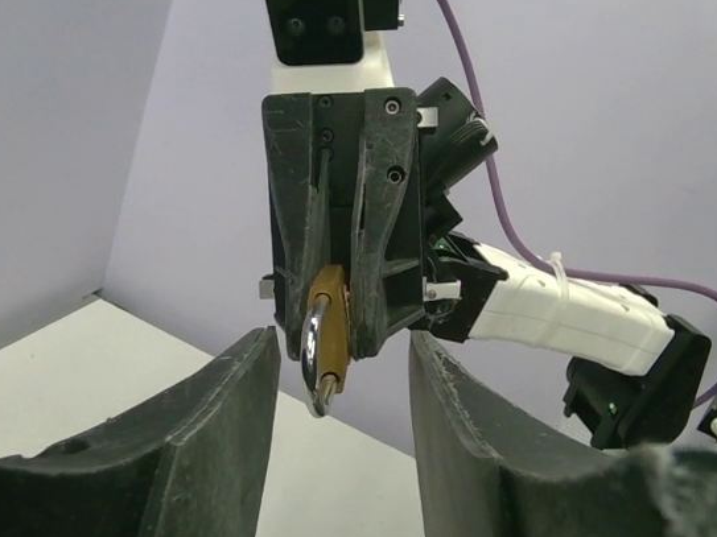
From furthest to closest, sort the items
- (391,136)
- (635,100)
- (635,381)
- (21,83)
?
(635,100) → (21,83) → (635,381) → (391,136)

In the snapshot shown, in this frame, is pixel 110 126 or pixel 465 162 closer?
pixel 465 162

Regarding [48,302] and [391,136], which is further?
[48,302]

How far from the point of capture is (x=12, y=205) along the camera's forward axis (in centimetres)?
74.8

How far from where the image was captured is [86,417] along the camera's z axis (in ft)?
2.465

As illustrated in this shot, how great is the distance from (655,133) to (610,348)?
0.453m

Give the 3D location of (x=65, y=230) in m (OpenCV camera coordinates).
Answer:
(-0.447, -0.058, 0.874)

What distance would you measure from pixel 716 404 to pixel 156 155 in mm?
979

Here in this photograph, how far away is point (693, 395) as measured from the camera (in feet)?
1.533

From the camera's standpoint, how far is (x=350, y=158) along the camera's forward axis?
254 mm

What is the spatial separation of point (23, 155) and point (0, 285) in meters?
0.196

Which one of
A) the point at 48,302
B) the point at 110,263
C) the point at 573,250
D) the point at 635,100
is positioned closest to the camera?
the point at 635,100

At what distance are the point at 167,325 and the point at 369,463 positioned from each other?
0.440 m

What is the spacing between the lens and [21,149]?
28.28 inches

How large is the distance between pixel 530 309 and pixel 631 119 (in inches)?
19.51

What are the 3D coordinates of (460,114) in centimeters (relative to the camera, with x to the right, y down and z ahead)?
(5.9, -8.9, 33.0)

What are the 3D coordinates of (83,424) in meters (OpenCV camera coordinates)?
(-0.356, 0.202, 0.740)

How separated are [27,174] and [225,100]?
0.985 ft

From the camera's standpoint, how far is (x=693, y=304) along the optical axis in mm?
815

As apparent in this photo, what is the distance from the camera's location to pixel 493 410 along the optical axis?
91 mm

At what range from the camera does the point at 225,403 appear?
0.305 feet

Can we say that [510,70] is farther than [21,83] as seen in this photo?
Yes

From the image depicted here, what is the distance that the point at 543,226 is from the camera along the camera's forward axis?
0.840m
